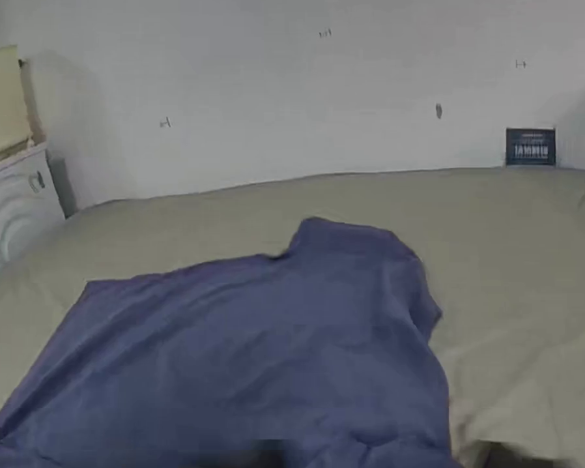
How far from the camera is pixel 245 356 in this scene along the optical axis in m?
0.436

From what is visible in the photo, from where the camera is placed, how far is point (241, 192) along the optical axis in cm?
118.3

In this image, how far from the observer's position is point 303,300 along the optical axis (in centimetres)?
51.3

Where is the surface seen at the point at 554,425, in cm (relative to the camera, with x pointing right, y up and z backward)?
(23.4, -17.4, -24.6)

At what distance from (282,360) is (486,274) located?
1.056ft

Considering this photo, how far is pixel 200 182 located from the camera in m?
1.401

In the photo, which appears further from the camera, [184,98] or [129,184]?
[129,184]

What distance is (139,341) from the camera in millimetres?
500

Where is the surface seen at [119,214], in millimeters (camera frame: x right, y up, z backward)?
(-626, 84, -1268)

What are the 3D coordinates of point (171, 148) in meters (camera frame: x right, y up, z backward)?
(-0.471, 0.327, -1.383)

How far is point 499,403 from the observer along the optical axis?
0.948ft

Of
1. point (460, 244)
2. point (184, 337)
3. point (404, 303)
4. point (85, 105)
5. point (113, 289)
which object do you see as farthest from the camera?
point (85, 105)

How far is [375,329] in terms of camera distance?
0.423 metres

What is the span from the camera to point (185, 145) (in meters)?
1.361

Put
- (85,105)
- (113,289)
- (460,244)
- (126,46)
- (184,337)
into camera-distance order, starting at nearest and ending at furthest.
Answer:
(184,337), (460,244), (113,289), (126,46), (85,105)

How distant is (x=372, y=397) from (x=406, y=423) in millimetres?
46

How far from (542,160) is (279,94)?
90.7 centimetres

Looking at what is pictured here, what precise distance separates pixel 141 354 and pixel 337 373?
0.275 m

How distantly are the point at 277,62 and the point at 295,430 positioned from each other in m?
1.119

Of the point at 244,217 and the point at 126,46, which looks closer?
the point at 244,217

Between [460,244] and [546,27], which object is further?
[546,27]

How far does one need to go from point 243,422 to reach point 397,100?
1.044 m

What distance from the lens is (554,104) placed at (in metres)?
0.946
